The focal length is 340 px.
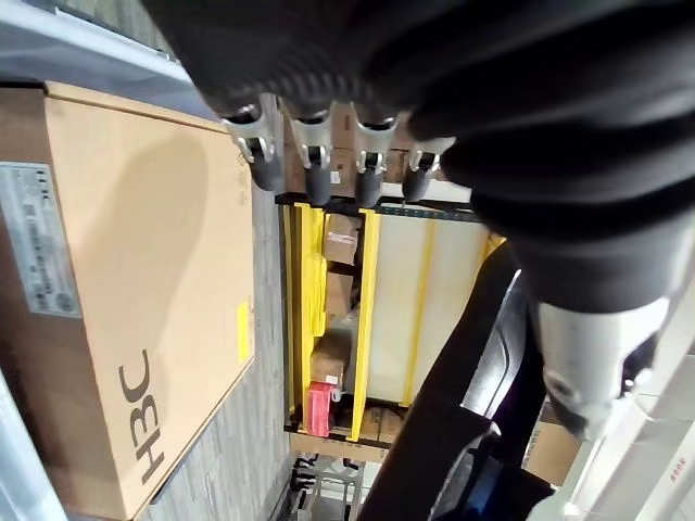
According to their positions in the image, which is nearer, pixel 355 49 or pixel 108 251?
pixel 355 49

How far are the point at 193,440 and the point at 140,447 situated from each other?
0.345 ft

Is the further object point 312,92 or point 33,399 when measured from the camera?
point 33,399

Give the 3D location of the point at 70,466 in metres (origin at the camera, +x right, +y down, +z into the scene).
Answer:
(-0.265, 0.174, 0.313)

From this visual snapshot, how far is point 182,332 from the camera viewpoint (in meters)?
0.39

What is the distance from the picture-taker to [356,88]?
0.230 ft

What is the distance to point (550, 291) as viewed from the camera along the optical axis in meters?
0.08

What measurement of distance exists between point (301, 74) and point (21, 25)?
0.996 ft

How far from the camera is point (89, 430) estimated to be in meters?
0.30

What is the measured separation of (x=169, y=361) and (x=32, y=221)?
19.0 centimetres

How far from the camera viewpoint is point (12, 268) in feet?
0.85

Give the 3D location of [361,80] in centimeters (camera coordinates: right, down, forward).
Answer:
(0.1, -3.9, 6.7)

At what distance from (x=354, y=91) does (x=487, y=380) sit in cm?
14.7

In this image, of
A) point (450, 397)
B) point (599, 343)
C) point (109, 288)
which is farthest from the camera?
point (109, 288)

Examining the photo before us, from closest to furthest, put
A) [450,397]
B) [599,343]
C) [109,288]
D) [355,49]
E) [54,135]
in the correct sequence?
[355,49] → [599,343] → [450,397] → [54,135] → [109,288]

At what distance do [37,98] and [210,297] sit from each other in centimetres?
27.1

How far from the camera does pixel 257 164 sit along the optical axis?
140mm

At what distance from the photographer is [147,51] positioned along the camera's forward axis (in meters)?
0.35

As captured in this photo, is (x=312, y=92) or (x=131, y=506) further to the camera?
(x=131, y=506)

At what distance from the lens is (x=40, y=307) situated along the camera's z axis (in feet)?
0.88

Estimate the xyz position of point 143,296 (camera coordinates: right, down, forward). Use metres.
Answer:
(-0.203, 0.017, 0.327)

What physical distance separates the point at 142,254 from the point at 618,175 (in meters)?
0.36

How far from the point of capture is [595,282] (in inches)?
2.67
